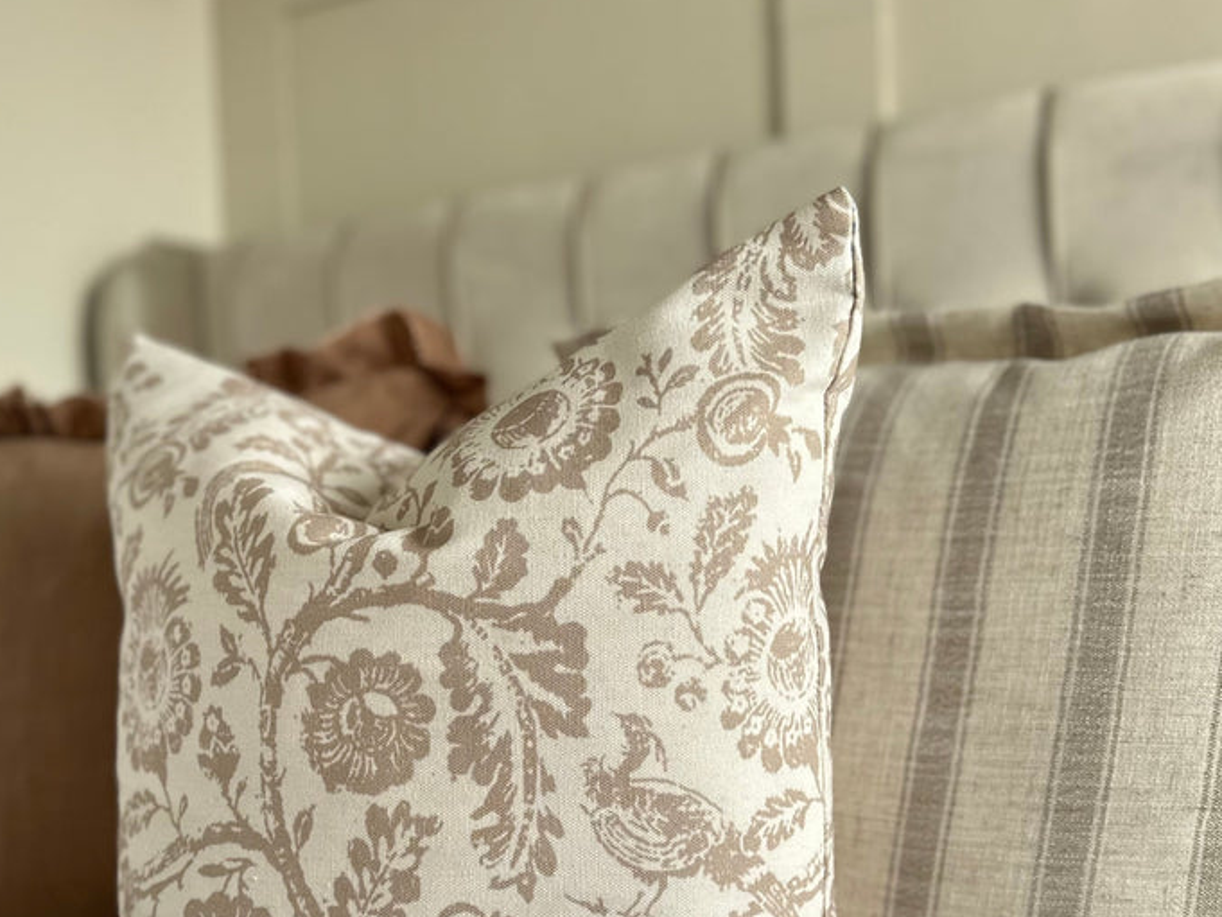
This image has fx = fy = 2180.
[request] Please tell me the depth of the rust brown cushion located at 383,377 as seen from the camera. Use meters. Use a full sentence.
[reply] The range from the camera to the rust brown cushion located at 383,377 is 1.80 m.
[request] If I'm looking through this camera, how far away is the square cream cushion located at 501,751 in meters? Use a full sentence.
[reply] Along the camera's viewing axis, the square cream cushion located at 501,751 is 1.20 m out.
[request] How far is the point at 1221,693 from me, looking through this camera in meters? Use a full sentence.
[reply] The camera depth at the point at 1221,693 is 1.26 m.
